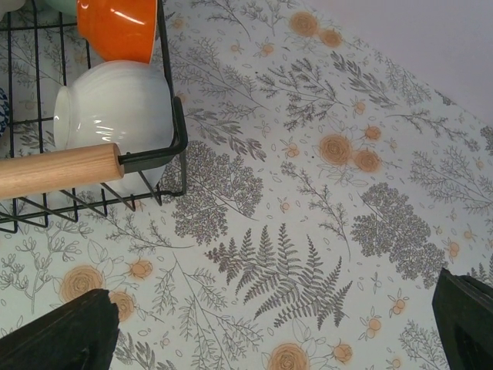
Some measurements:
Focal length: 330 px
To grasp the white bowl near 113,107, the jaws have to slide left.
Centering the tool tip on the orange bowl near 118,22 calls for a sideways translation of 6 inches to the left.
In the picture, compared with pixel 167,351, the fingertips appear higher.
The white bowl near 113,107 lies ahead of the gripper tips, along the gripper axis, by 7 inches.
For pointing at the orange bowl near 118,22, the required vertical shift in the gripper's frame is up.
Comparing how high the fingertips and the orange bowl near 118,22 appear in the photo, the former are lower.
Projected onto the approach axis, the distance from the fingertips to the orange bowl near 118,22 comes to 10 inches.
